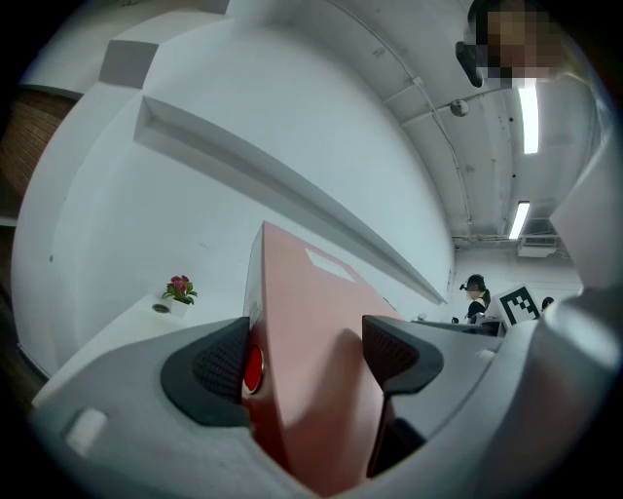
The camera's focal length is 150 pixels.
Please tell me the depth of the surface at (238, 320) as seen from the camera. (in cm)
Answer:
about 7.6 cm
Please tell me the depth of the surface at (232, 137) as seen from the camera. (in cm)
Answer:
about 49.9 cm
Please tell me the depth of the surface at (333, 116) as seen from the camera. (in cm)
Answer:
about 79.1 cm
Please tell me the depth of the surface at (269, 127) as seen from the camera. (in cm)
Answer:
about 55.7 cm
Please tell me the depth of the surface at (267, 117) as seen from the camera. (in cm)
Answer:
about 55.0 cm
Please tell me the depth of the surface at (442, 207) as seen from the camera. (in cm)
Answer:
about 238.5 cm
